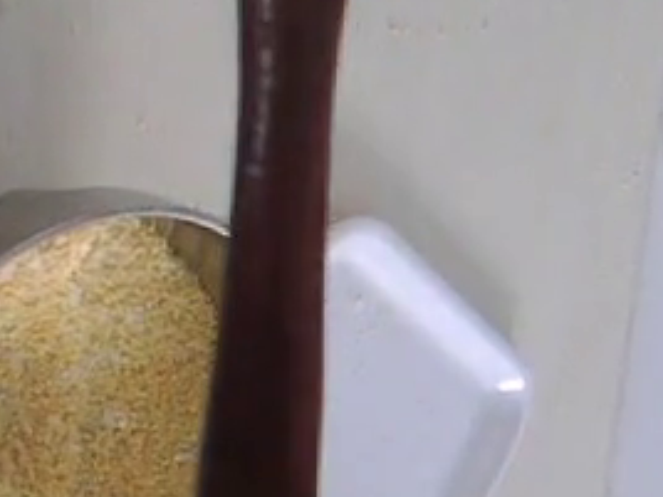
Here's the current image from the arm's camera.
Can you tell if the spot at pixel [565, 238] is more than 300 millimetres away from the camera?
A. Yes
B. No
A. Yes

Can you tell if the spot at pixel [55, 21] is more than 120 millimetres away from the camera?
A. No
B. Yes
B. Yes

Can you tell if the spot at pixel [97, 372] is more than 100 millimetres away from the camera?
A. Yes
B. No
A. Yes

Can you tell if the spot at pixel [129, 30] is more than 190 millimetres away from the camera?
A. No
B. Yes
B. Yes

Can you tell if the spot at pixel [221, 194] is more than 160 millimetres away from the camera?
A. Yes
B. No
A. Yes

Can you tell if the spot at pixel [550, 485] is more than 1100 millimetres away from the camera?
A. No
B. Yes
A. No

